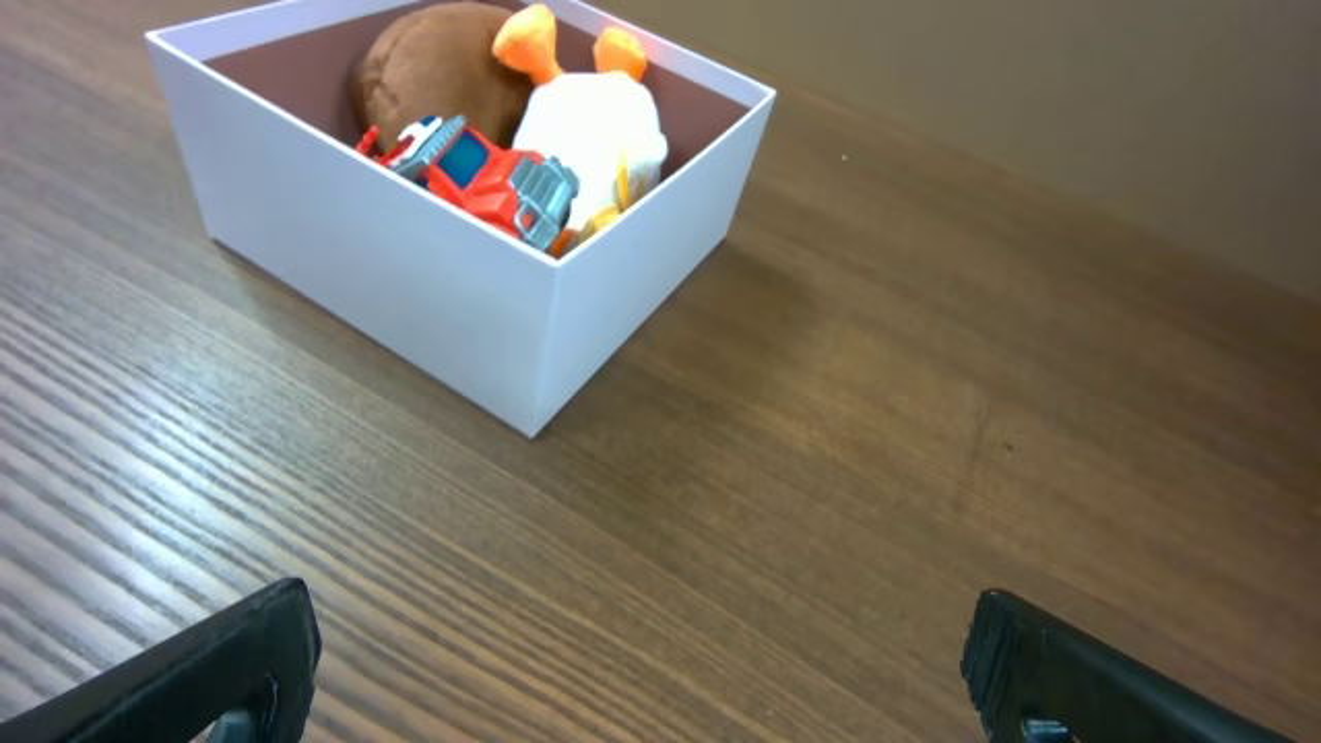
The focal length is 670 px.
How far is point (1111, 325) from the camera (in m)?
0.426
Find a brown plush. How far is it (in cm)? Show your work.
Location: (428, 71)
Opposite edges: (351, 78), (518, 72)
Apparent size = √((518 − 351)² + (78 − 72)²) = 167 px
True size ≈ 7.9 cm
Distance from the camera = focal length × true size ÷ apparent size = 670 × 7.9 ÷ 167 = 31.7 cm
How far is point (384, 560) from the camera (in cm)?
22.6
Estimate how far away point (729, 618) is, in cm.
23.9
